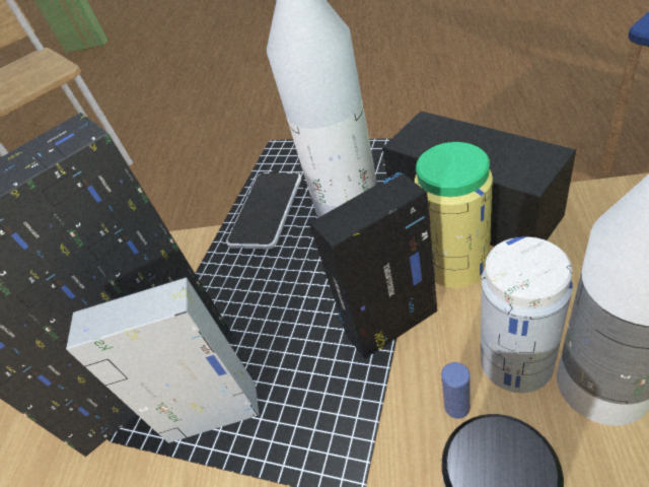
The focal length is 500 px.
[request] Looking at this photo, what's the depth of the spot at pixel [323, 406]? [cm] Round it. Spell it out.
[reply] Forty-nine centimetres
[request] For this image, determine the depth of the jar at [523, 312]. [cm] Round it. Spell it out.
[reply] Thirty-seven centimetres
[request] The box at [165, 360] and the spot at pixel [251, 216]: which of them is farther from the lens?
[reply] The spot at pixel [251, 216]
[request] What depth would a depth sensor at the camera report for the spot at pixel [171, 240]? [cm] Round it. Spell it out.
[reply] Forty-six centimetres
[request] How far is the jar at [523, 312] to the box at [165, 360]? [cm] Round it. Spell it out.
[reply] Twenty-eight centimetres
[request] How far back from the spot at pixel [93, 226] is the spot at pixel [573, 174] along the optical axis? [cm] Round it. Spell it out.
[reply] One hundred twenty-two centimetres
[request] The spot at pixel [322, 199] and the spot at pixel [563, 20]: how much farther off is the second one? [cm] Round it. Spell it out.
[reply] One hundred sixty-seven centimetres
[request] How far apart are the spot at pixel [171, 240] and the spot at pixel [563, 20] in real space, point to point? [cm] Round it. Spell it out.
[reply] Two hundred forty-four centimetres
